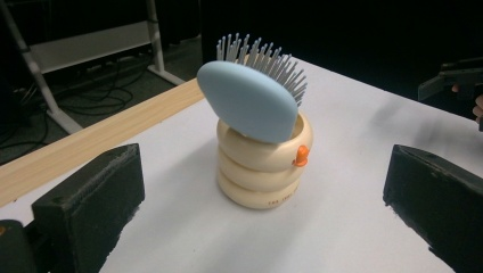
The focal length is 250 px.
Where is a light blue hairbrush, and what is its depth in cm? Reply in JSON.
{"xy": [252, 85], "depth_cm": 13.5}
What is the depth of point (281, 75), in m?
0.170
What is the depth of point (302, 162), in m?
0.240
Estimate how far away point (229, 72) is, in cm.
13.6
